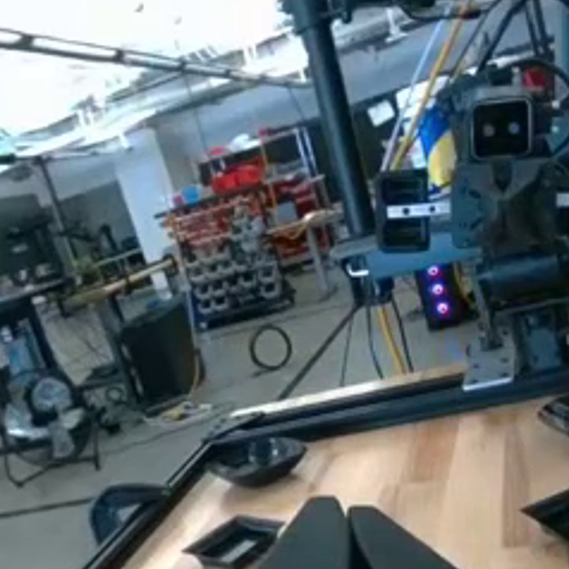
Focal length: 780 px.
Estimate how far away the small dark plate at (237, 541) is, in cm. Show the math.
Actual span ≈ 5.3 cm
Edge pixels: (205, 564), (269, 522)
Span in pixels = √((269 − 205)² + (564 − 522)²) = 77 px
Depth = focal length × actual span ÷ span in pixels = 780 × 5.3 ÷ 77 = 53.7 cm
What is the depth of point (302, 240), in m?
4.936
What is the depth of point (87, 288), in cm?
471.0
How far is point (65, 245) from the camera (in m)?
4.842
